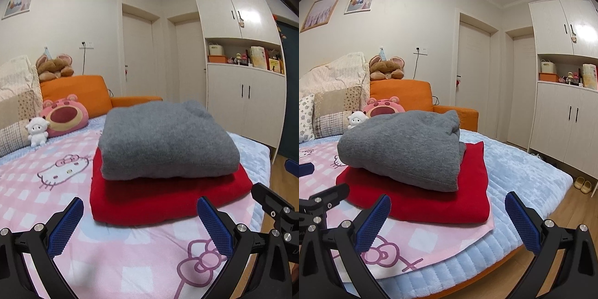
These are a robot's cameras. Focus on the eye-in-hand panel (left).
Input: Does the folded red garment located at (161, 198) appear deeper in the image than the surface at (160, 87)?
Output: No.
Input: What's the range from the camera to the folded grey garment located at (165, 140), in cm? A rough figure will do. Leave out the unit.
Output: 17
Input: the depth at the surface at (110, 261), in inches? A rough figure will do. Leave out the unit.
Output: 5
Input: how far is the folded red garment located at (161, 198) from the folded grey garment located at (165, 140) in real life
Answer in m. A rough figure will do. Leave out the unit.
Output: 0.08
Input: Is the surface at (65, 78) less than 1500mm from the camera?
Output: Yes.
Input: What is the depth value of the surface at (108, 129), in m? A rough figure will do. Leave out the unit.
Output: 0.19
